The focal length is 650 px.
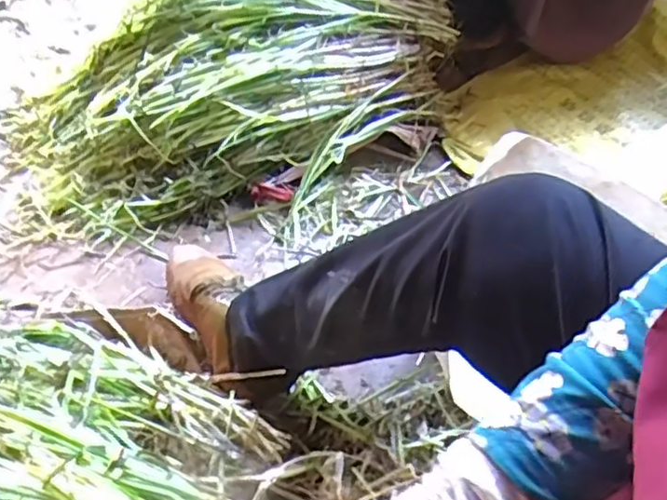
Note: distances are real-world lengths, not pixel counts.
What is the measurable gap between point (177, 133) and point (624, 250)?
680 mm

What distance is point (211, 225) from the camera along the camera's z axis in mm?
996

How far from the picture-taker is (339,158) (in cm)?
100.7

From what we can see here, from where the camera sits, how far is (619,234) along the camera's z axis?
0.502m

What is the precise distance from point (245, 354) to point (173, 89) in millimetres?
448

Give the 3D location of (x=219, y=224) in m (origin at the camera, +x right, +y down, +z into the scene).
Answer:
(-0.171, -0.039, 0.996)

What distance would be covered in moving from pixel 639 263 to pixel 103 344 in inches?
23.56

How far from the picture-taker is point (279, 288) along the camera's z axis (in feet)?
2.400

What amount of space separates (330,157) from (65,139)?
1.377 ft

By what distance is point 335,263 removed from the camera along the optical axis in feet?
2.251

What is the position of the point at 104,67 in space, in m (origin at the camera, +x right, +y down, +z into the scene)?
(-0.371, -0.298, 1.074)

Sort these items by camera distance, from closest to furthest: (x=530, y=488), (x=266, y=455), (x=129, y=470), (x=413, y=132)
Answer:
(x=530, y=488) → (x=129, y=470) → (x=266, y=455) → (x=413, y=132)

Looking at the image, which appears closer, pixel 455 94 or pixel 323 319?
pixel 323 319

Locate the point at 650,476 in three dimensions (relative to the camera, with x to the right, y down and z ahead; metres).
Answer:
(0.124, 0.088, 0.253)

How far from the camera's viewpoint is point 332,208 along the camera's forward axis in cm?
101.2

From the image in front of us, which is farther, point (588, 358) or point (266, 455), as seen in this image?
point (266, 455)

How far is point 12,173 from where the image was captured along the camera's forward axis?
106.1 cm

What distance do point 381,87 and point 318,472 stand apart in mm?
594

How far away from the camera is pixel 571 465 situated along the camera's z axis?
1.123ft

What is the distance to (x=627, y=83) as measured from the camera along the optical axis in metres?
1.212

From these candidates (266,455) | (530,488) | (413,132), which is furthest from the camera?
(413,132)

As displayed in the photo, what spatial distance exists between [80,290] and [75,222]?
124mm

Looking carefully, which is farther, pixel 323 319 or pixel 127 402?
pixel 127 402
